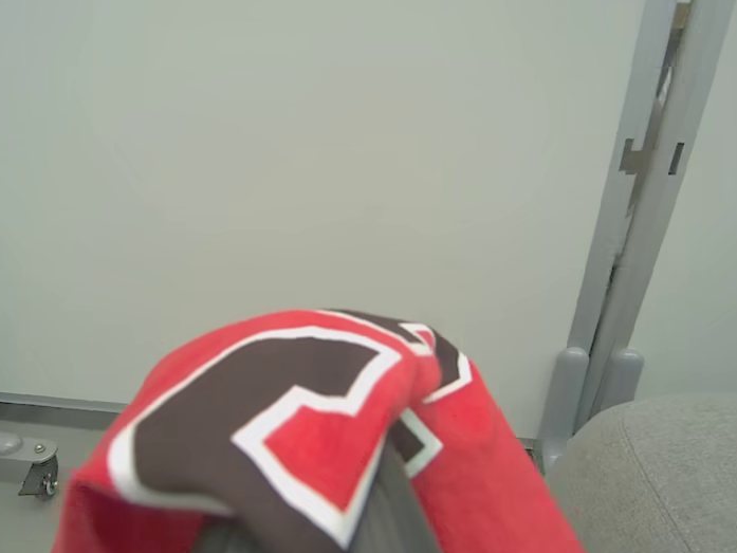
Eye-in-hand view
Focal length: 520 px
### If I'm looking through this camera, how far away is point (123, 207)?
66.4 centimeters

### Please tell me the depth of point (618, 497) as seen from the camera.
38.5 centimeters

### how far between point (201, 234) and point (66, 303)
25.4 centimeters

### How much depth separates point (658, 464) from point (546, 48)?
20.4 centimeters

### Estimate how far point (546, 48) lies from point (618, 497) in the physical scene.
44.7 centimeters

